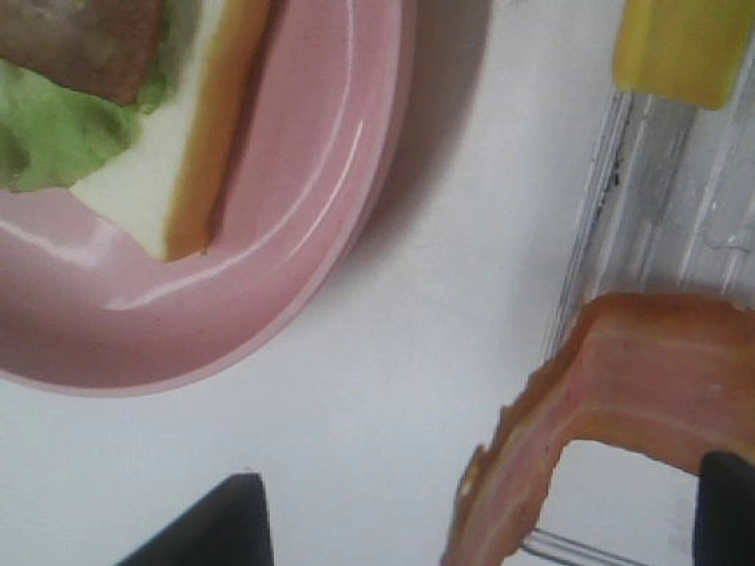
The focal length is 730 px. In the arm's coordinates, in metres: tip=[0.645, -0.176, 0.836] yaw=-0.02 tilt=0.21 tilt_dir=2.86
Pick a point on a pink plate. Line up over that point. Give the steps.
Pink plate: at (98, 318)
Spot straight below the gripper: (473, 511)
Offset right in the image ≈ -0.132 m
Offset up in the image ≈ -0.003 m
Image right, in the arm's axes = (cos(yaw), sin(yaw)) = (cos(-0.02), sin(-0.02)) = (1.000, -0.020)
Image up, in the arm's axes = (-sin(yaw), cos(yaw)) = (0.020, 1.000)
Move = offset right × image right + offset up × image up = -0.132 × (1.000, -0.020) + (-0.003) × (0.020, 1.000) = (-0.132, 0.000) m
Goal = tip + move = (0.645, -0.176) + (-0.132, 0.000) = (0.513, -0.176) m
Distance to move = √((-0.132)² + 0.000²) = 0.132 m
Lined up to begin with (within 0.02 m)? 0.132 ≥ 0.02, so no
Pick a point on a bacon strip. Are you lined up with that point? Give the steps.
Bacon strip: at (663, 377)
Spot straight below the gripper: (473, 511)
Offset right in the image ≈ 0.036 m
Offset up in the image ≈ -0.004 m
Image right, in the arm's axes = (cos(yaw), sin(yaw)) = (cos(-0.02), sin(-0.02)) = (1.000, -0.020)
Image up, in the arm's axes = (-sin(yaw), cos(yaw)) = (0.020, 1.000)
Move = offset right × image right + offset up × image up = 0.036 × (1.000, -0.020) + (-0.004) × (0.020, 1.000) = (0.036, -0.005) m
Goal = tip + move = (0.645, -0.176) + (0.036, -0.005) = (0.681, -0.181) m
Distance to move = √(0.036² + (-0.005)²) = 0.036 m
Lined up (within 0.02 m)? 0.036 ≥ 0.02, so no
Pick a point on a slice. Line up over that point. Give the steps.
Slice: at (157, 191)
Spot straight below the gripper: (473, 511)
Offset right in the image ≈ -0.098 m
Offset up in the image ≈ 0.040 m
Image right, in the arm's axes = (cos(yaw), sin(yaw)) = (cos(-0.02), sin(-0.02)) = (1.000, -0.020)
Image up, in the arm's axes = (-sin(yaw), cos(yaw)) = (0.020, 1.000)
Move = offset right × image right + offset up × image up = -0.098 × (1.000, -0.020) + 0.040 × (0.020, 1.000) = (-0.097, 0.042) m
Goal = tip + move = (0.645, -0.176) + (-0.097, 0.042) = (0.548, -0.134) m
Distance to move = √((-0.097)² + 0.042²) = 0.106 m
Lined up to begin with (within 0.02 m)? 0.106 ≥ 0.02, so no
